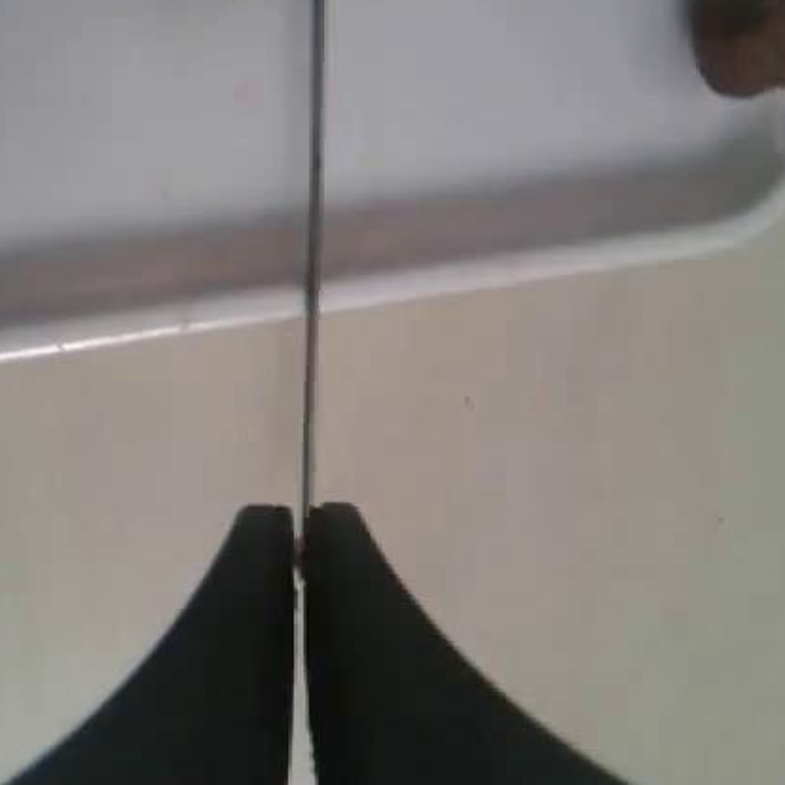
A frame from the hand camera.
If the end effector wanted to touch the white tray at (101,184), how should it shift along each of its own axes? Left by 3.7 cm, up by 3.4 cm and forward by 7.6 cm
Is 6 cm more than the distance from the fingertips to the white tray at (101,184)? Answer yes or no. No
